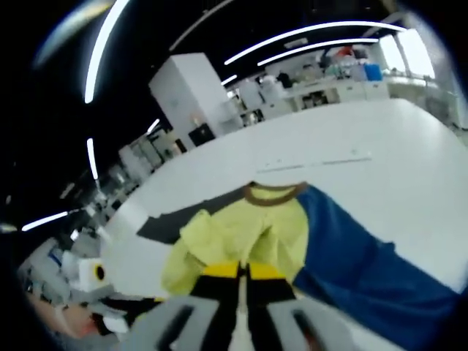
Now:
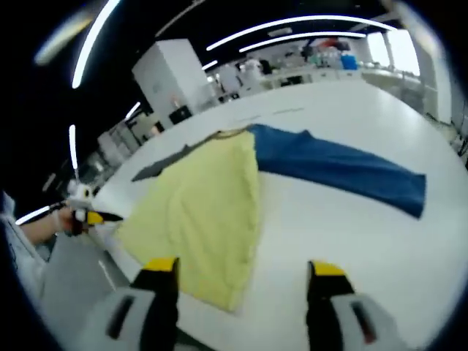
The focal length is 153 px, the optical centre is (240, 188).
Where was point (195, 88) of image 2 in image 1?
[215, 105]
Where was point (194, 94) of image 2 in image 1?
[215, 111]
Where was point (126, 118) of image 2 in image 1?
[147, 133]
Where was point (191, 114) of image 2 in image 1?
[213, 135]
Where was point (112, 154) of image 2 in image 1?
[133, 168]
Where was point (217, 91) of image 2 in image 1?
[239, 108]
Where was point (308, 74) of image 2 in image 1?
[333, 88]
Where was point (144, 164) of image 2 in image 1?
[152, 207]
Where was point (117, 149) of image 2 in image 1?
[139, 163]
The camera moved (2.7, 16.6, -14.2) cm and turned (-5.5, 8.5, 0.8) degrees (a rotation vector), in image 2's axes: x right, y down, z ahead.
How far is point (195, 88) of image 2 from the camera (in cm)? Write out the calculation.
Match in image 1: (215, 105)
Lens distortion: too large to triangulate
Estimated depth ≈ 251.2 cm
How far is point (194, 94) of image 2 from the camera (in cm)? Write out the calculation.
Match in image 1: (215, 111)
Lens distortion: too large to triangulate
Estimated depth ≈ 250.8 cm
